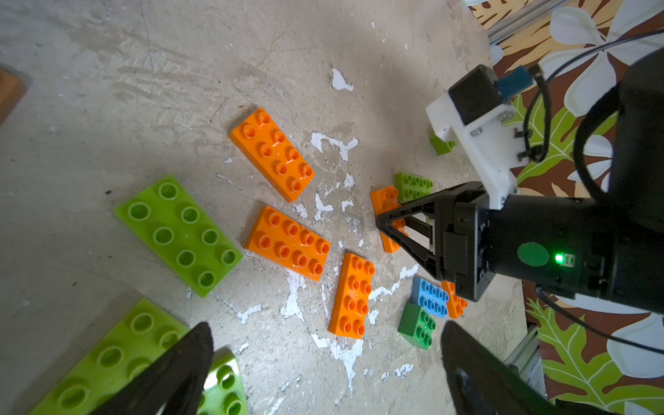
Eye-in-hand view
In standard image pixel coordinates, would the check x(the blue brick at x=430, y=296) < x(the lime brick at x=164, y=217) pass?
no

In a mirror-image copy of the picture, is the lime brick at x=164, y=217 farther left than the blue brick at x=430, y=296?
no

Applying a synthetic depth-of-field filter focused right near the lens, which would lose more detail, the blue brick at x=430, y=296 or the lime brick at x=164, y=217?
the blue brick

